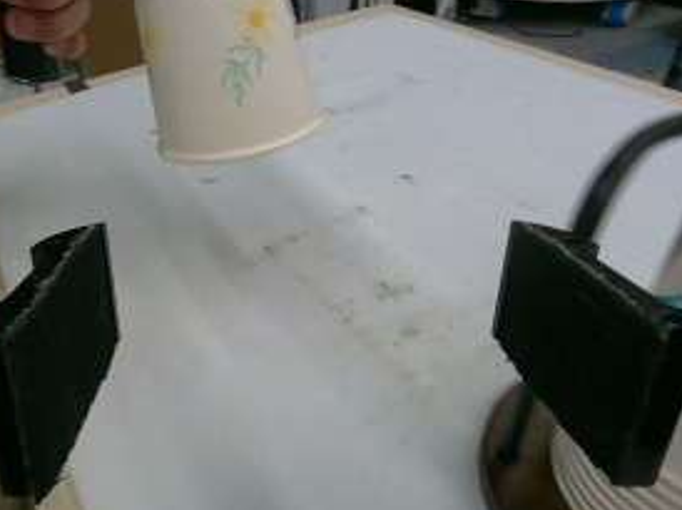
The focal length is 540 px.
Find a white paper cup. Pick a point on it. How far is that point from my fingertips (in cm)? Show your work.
Where the fingertips would meet: at (305, 317), depth ≈ 11.2 cm
White paper cup: at (235, 108), depth ≈ 19.6 cm
Forward = object depth − fingertip depth = 19.6 − 11.2 = 8.4 cm
Right of the fingertips ≈ -1.9 cm
Down from the fingertips ≈ -7.1 cm
Total distance = √(forward² + right² + down²) = √(8.4² + (-1.9)² + (-7.1)²) = 11.2 cm
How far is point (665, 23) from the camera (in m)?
2.500
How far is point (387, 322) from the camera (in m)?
0.268
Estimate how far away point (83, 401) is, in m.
0.091
